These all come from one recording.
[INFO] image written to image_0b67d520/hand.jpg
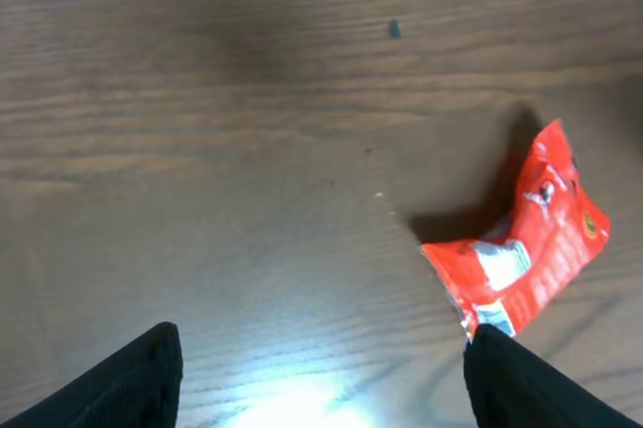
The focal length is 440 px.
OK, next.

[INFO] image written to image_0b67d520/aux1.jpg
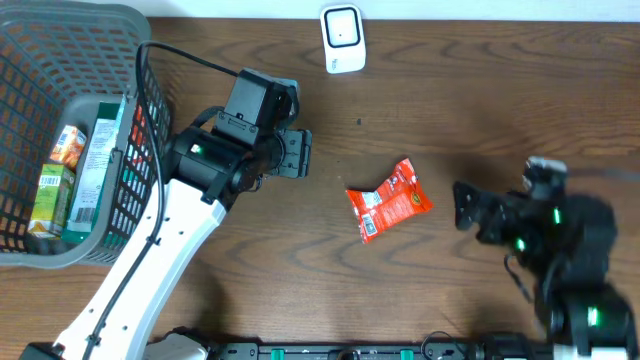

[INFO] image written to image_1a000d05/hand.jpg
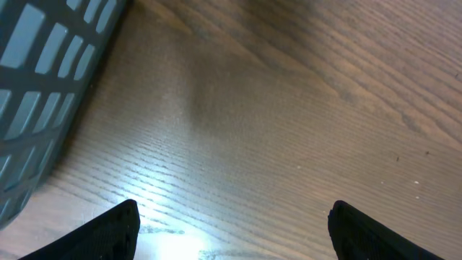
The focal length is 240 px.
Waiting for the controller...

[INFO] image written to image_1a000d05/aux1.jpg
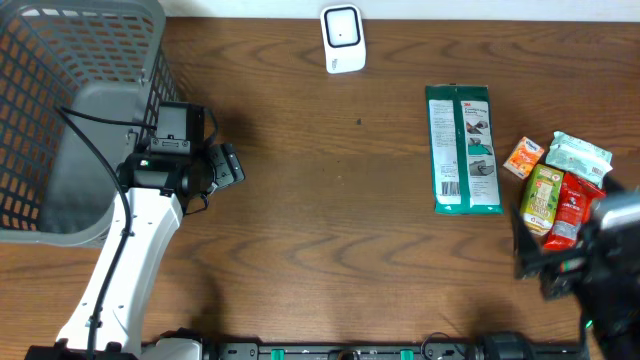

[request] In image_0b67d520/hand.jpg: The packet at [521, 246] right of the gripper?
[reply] Yes.
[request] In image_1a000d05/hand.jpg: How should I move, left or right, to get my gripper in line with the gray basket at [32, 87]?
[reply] Left.
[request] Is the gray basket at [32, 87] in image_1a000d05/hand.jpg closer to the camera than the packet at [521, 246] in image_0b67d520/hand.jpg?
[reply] Yes.
